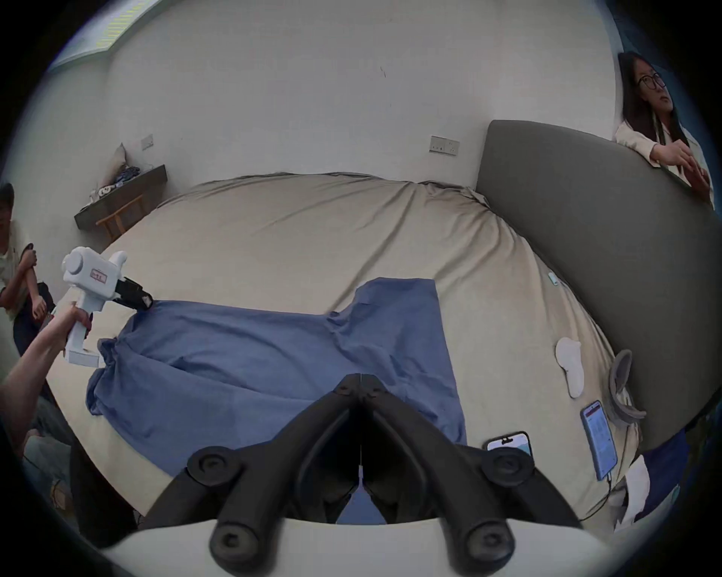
How far is the point at (x=190, y=298) from me, looking through this camera, in cm? Format: JSON
Answer: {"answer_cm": 36.7}
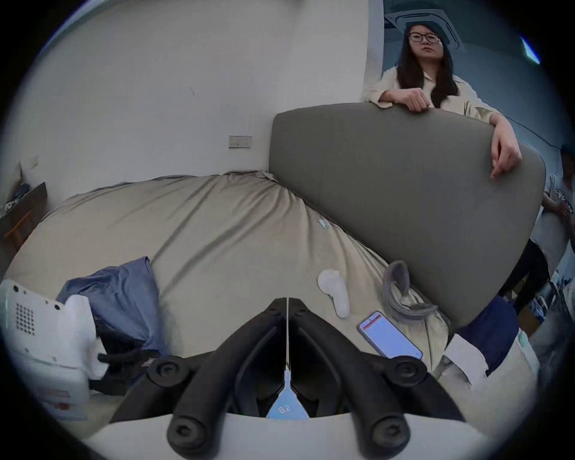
How far is the point at (x=214, y=315) from me, looking through this camera, in cm? Format: JSON
Answer: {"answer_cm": 29.3}
